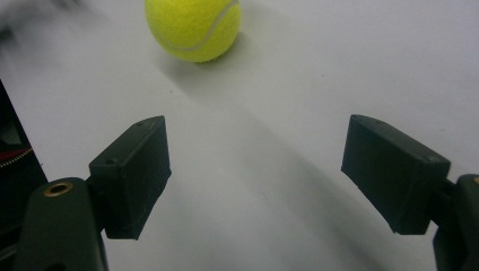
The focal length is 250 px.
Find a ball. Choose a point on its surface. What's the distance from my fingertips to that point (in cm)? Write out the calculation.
Where the fingertips would meet: pixel (258, 154), depth ≈ 11.2 cm
Ball: pixel (193, 27), depth ≈ 14.9 cm
Forward = object depth - fingertip depth = 14.9 - 11.2 = 3.7 cm
Right of the fingertips ≈ -3.6 cm
Down from the fingertips ≈ -7.4 cm
Distance = √(forward² + right² + down²) = √(3.7² + (-3.6)² + (-7.4)²) = 9.0 cm
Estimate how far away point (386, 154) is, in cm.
7.9
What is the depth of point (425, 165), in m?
0.067
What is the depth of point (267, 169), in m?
0.138
